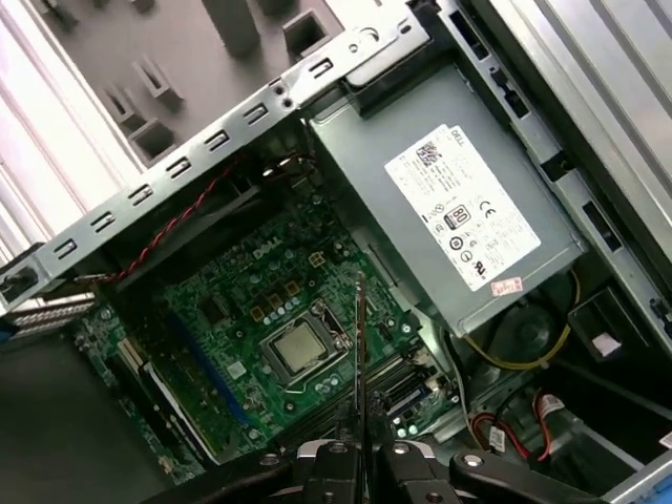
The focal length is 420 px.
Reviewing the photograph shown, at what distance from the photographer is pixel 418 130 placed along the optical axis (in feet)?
0.683

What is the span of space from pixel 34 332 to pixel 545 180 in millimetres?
350

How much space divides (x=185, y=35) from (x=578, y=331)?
0.374 metres

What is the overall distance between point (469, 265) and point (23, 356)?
0.315 metres

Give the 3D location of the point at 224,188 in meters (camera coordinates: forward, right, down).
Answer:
(0.209, -0.056, -0.035)

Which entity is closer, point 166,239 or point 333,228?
point 166,239

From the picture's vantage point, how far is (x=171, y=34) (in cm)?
35.8

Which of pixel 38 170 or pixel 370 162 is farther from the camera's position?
pixel 38 170

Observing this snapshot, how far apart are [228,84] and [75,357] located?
0.869 feet

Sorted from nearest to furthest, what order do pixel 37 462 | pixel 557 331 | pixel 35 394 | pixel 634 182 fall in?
pixel 634 182, pixel 37 462, pixel 35 394, pixel 557 331

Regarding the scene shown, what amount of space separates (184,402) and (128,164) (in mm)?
214

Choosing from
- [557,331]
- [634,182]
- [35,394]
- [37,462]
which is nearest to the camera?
[634,182]

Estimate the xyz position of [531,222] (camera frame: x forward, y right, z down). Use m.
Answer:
(0.208, 0.099, -0.018)

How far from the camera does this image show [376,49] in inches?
7.68

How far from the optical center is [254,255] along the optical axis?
13.83 inches

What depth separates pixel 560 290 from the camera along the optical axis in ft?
1.032

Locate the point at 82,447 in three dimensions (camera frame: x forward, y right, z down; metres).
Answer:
(0.292, -0.179, 0.135)

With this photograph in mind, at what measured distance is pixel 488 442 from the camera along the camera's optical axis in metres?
0.320

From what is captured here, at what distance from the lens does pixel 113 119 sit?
0.338m

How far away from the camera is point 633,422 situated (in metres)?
0.244

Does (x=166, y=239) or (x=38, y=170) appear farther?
(x=38, y=170)

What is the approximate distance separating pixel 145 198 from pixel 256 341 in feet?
0.608

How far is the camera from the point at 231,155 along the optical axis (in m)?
0.200
